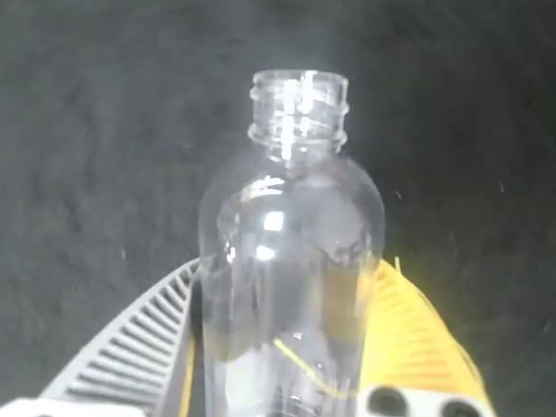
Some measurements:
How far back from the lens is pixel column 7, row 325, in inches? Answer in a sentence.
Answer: Measured from the camera, pixel column 7, row 325 is 7.5 in away.
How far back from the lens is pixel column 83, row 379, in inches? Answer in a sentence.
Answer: Measured from the camera, pixel column 83, row 379 is 3.2 in away.
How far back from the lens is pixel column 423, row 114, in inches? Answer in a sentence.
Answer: Measured from the camera, pixel column 423, row 114 is 6.0 in away.
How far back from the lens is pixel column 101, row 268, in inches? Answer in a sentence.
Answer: Measured from the camera, pixel column 101, row 268 is 7.1 in away.
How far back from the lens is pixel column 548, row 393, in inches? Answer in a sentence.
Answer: Measured from the camera, pixel column 548, row 393 is 6.9 in away.
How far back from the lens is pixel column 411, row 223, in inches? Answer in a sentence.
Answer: Measured from the camera, pixel column 411, row 223 is 6.4 in away.
